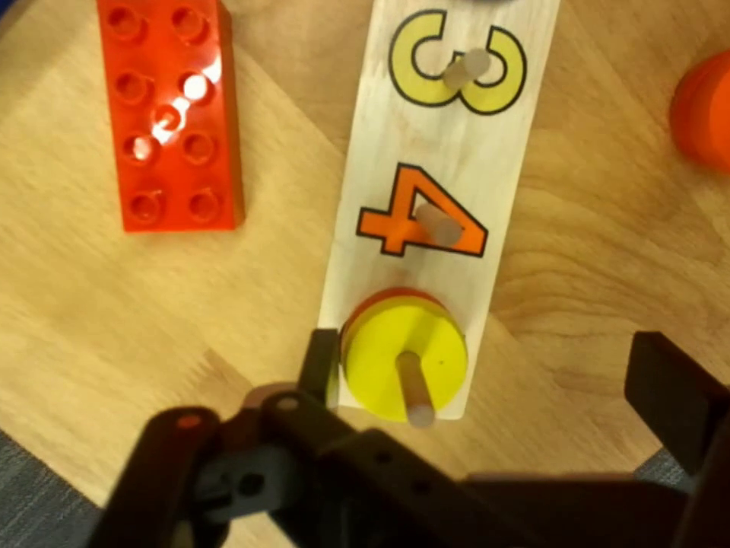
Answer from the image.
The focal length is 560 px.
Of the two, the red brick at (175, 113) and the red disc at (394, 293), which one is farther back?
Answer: the red disc
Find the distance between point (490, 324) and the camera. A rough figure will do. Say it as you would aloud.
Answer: one hundred ninety-two millimetres
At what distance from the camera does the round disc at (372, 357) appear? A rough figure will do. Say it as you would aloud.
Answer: one hundred sixty-eight millimetres
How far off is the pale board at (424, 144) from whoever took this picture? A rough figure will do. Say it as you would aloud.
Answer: one hundred seventy-five millimetres
